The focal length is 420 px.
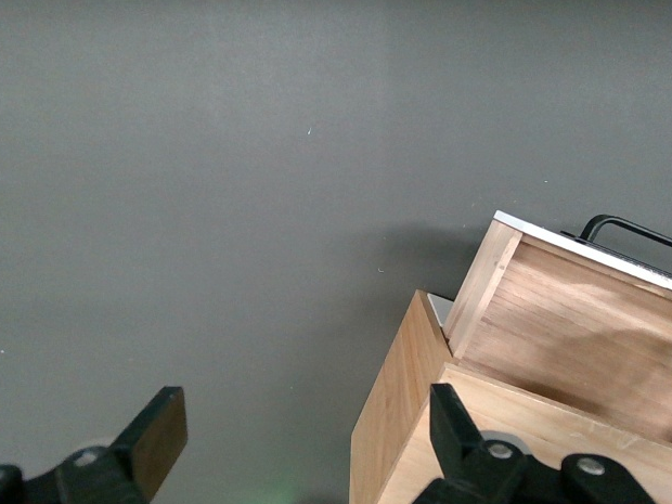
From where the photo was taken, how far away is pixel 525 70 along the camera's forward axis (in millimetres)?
500

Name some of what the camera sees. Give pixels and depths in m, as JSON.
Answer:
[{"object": "box", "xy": [402, 423], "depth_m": 0.431}]

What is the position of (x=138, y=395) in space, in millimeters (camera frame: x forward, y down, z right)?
(650, 223, -309)

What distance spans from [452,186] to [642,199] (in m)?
0.241

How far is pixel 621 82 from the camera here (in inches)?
19.59

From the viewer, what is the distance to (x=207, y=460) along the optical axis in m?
0.675

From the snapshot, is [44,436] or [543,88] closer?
[543,88]

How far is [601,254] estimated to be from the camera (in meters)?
0.359

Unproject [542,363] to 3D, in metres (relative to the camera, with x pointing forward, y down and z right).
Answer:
(0.451, 0.121, 0.223)

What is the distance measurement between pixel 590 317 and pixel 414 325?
0.191 metres

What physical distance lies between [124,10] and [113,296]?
0.379 meters

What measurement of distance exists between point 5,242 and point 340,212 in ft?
1.582

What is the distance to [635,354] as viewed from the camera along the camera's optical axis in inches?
17.43

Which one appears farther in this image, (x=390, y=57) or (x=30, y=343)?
(x=30, y=343)

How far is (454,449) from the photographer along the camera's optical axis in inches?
4.71

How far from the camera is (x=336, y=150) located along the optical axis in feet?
1.761

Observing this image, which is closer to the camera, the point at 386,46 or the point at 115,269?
the point at 386,46

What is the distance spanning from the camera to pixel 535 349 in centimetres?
44.8
